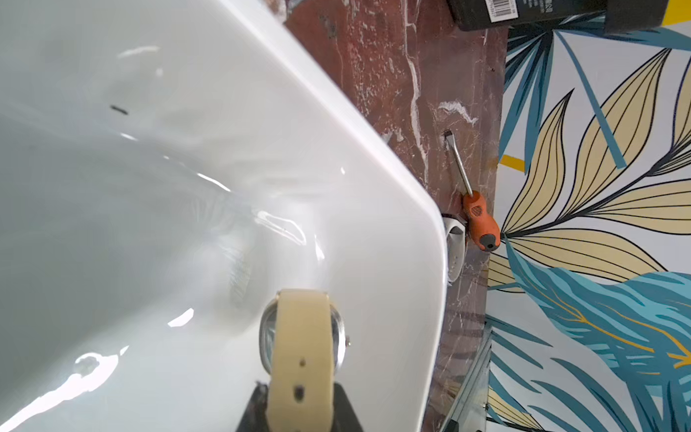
Query: Which is farther out, the strap near x=302, y=407 or the surface at x=397, y=35?
[A] the strap near x=302, y=407
[B] the surface at x=397, y=35
Result: [B]
Query: What's the camera's distance to the surface at x=381, y=408?
[A] 32.8 centimeters
[B] 15.9 centimeters
Result: [B]
Query: How far does the surface at x=118, y=230 lie from the point of view of this shot?
[A] 4.8 centimeters
[B] 9.1 centimeters
Result: [B]
Query: I want the one farther from the camera, the surface at x=7, y=365 or the surface at x=280, y=188.
[A] the surface at x=7, y=365
[B] the surface at x=280, y=188
Result: [B]
Query: Range to the surface at x=343, y=161?
[A] 18.9 centimeters
[B] 9.7 centimeters
Result: [B]
